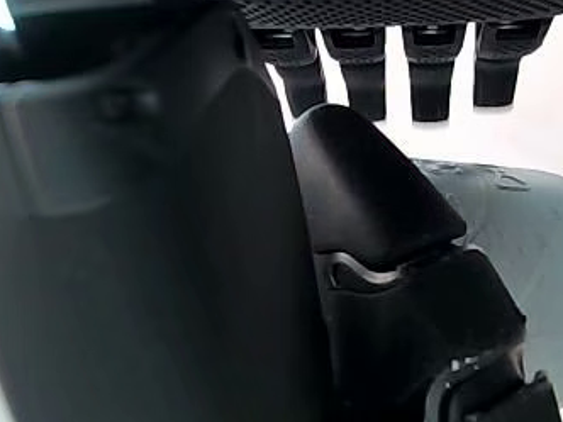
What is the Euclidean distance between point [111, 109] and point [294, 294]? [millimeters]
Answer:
32mm.
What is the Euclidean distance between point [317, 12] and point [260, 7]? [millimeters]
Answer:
9mm.
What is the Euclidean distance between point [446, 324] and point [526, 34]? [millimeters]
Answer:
67mm.
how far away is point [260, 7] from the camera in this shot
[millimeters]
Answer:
78mm.
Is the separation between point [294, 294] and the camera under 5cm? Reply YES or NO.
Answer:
NO.
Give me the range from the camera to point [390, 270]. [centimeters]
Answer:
8.8cm.
